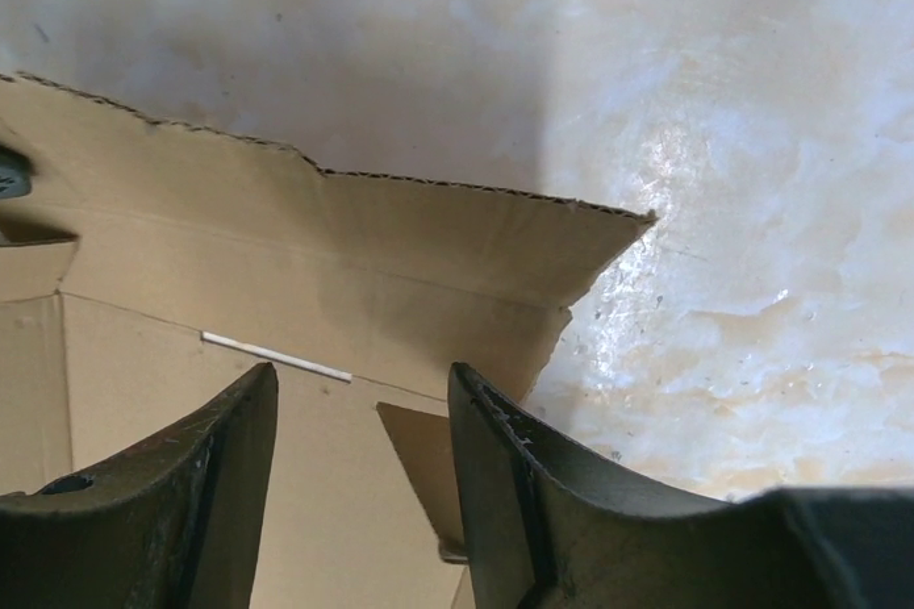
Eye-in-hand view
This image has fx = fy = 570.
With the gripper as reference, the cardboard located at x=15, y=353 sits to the left.
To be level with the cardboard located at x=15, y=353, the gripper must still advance 3.4cm.
